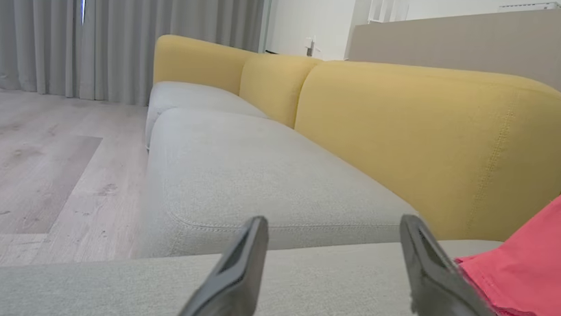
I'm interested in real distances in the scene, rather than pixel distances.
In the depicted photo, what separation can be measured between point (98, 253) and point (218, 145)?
465mm

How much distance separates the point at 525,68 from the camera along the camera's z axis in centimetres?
89.1

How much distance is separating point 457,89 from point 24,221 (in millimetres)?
1282

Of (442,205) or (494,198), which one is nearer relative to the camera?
(494,198)

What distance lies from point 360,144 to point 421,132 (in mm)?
278

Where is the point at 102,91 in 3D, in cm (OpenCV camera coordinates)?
(-157.1, -58.3, 330.6)

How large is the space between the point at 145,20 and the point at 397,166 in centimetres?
305.4

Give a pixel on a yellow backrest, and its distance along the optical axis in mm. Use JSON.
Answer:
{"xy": [440, 130], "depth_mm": 761}

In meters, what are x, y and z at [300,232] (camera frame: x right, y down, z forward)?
(0.033, 0.127, 0.565)

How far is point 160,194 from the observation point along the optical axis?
648 mm

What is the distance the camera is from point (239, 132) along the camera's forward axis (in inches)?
41.98

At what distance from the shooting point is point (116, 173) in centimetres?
160.0

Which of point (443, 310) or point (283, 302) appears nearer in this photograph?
point (443, 310)

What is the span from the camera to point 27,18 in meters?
3.039

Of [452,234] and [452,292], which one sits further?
[452,234]

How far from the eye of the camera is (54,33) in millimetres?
3091

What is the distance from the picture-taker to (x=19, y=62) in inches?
120.69

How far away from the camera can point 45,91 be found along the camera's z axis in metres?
3.170
